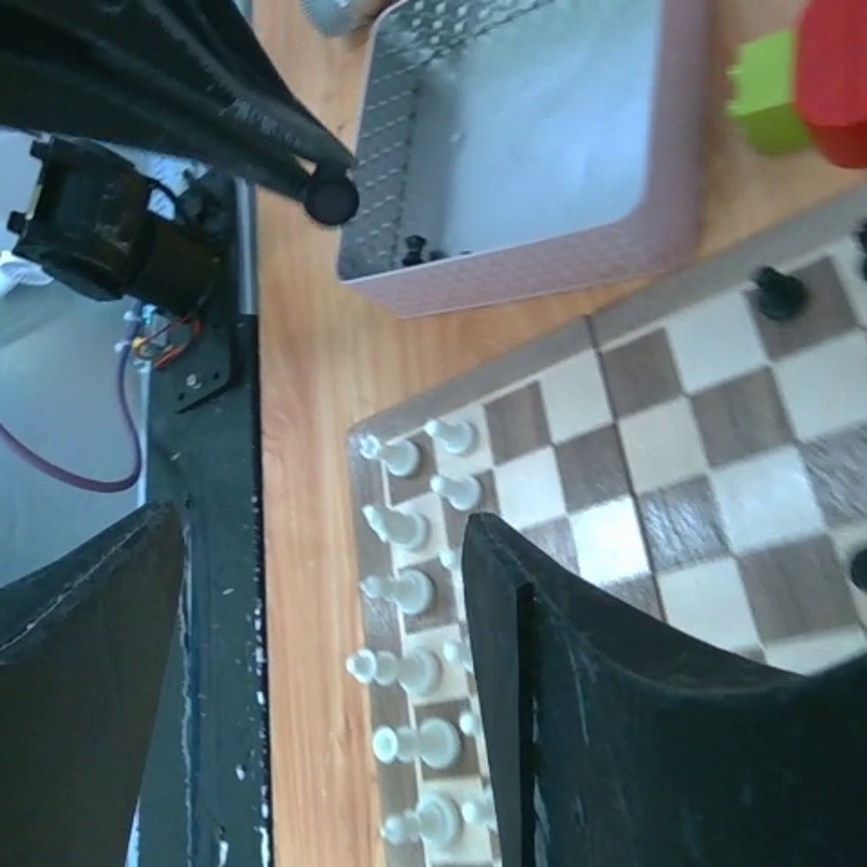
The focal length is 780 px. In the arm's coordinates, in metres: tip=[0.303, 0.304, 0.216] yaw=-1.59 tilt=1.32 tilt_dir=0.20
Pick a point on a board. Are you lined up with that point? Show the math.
Board: at (690, 456)
Where the gripper would land if lowered straight down: (663, 615)
Error right in the picture: about 0.019 m
Error up in the picture: about 0.055 m
Picture right, in the arm's axes = (cos(yaw), sin(yaw)) = (cos(-1.59), sin(-1.59)) = (-0.019, -1.000)
Picture up, in the arm's axes = (-sin(yaw), cos(yaw)) = (1.000, -0.019)
Move = error right * picture right + error up * picture up = 0.019 * (-0.019, -1.000) + 0.055 * (1.000, -0.019) = (0.055, -0.020) m
New position = tip + move = (0.303, 0.304) + (0.055, -0.020) = (0.358, 0.284) m
Length of the move = sqrt(0.055^2 + (-0.020)^2) = 0.059 m
Lined up (within 0.02 m)? 0.059 >= 0.02, so no
